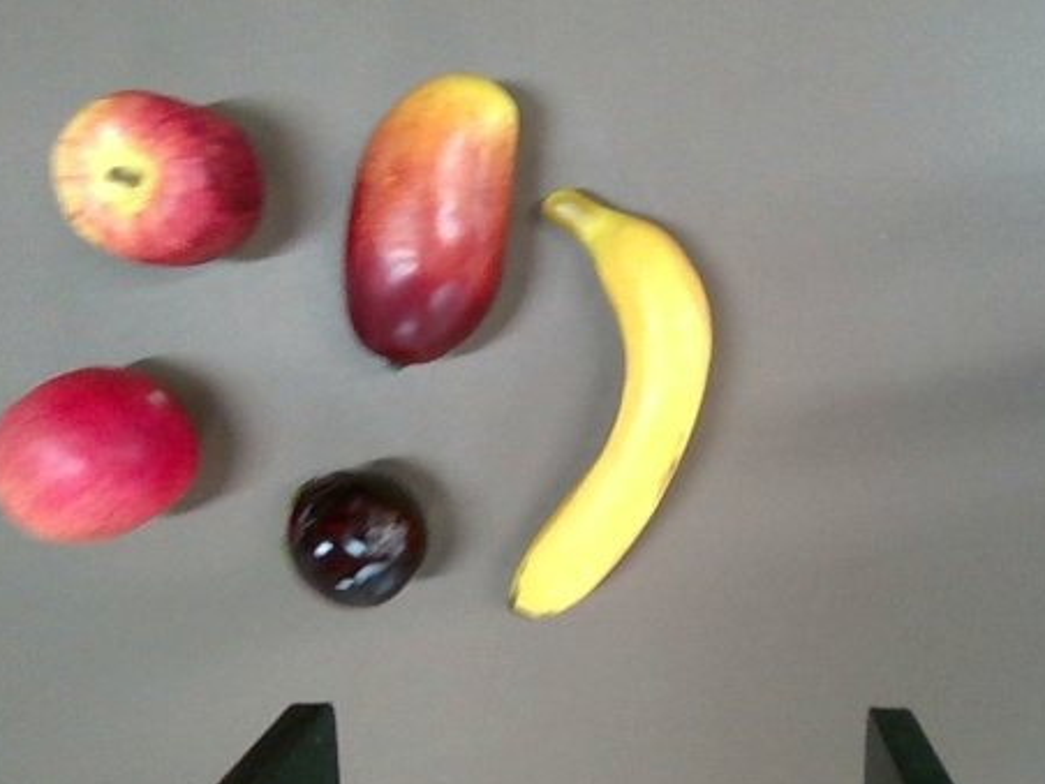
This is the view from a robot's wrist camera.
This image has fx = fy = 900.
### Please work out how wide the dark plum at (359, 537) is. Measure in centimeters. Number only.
6.0

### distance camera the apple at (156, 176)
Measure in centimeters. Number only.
34.4

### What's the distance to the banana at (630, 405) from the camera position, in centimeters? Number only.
38.0

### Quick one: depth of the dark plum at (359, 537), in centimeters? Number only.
37.9

